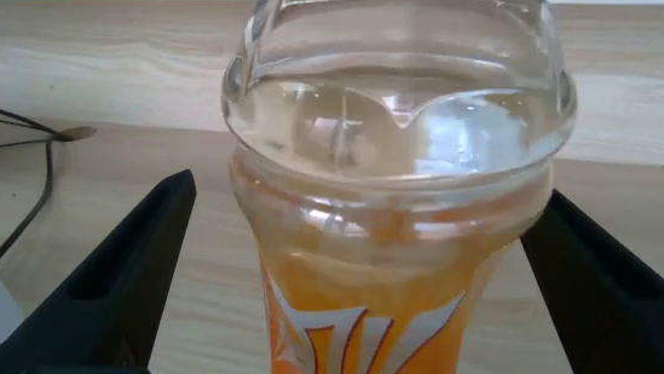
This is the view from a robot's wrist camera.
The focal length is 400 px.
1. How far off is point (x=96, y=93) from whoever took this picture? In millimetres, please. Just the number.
494
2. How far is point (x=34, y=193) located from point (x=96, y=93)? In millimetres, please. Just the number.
178
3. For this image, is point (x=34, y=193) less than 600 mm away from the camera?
yes
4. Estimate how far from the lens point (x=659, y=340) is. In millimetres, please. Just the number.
68
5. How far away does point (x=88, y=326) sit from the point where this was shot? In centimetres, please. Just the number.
6.9
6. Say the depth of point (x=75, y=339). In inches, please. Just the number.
2.6
